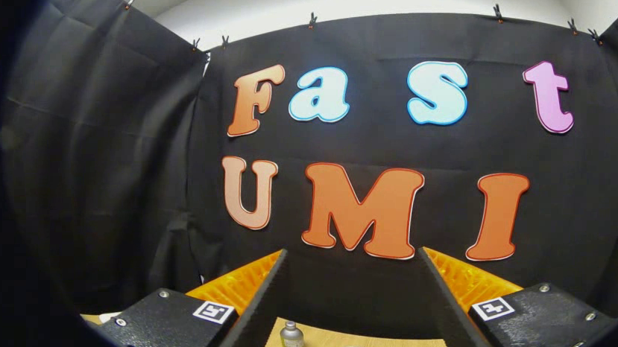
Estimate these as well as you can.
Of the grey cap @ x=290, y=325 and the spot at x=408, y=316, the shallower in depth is the grey cap @ x=290, y=325.
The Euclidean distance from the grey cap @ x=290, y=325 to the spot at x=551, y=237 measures 78.4 cm.
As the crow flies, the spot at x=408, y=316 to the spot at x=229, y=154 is 100.3 cm.
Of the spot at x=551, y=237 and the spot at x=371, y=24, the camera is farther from the spot at x=371, y=24.
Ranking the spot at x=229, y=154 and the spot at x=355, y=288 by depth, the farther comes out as the spot at x=229, y=154.
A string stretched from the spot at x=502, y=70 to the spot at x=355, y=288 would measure 94.5 cm.
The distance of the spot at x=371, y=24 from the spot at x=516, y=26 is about 58.5 cm.
